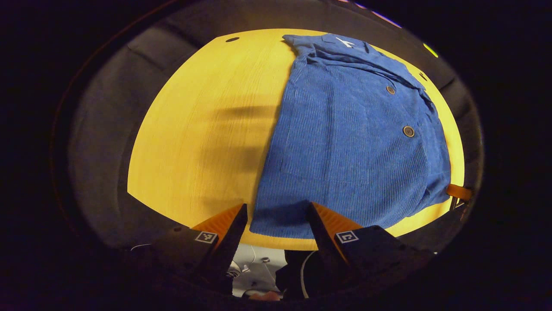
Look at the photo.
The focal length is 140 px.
**Is point x=198, y=81 nearer to the camera than the blue garment near x=349, y=142, or the other way round?**
The blue garment near x=349, y=142

**Let me know the depth of the yellow wooden table near x=194, y=129.**
Around 20.4 centimeters

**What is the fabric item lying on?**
A yellow wooden table

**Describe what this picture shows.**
A wide-angle view from a gripper shows a blue ribbed garment with buttons laid on a yellow wooden tabletop, with the gripper's two fingers at the bottom edge.

**Please tell me whether point x=326, y=84 or point x=351, y=189 is farther from the camera.**
Point x=326, y=84

**For the log: distance between point x=326, y=84 and the yellow wooden table near x=194, y=129?**
Around 24.3 centimeters

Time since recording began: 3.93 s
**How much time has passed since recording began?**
3.93 seconds have passed since recording began.

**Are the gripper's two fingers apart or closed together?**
The two fingers are apart.

